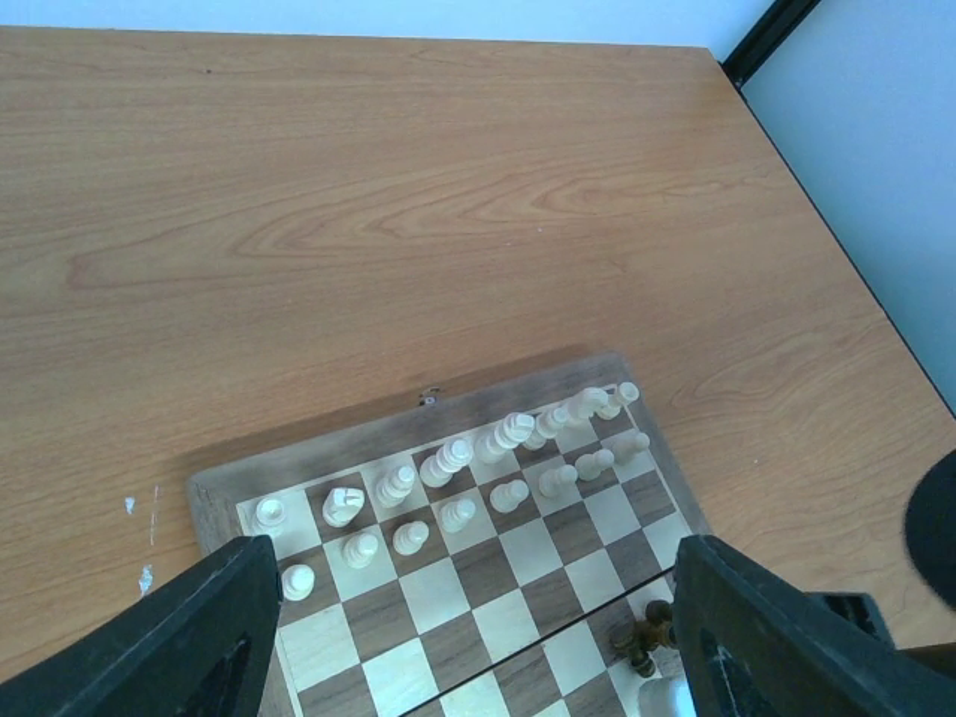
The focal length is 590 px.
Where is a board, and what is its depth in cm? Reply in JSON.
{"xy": [393, 634], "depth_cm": 28.8}
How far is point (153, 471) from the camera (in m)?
0.304
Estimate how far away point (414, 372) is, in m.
0.381
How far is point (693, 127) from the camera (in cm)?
61.5
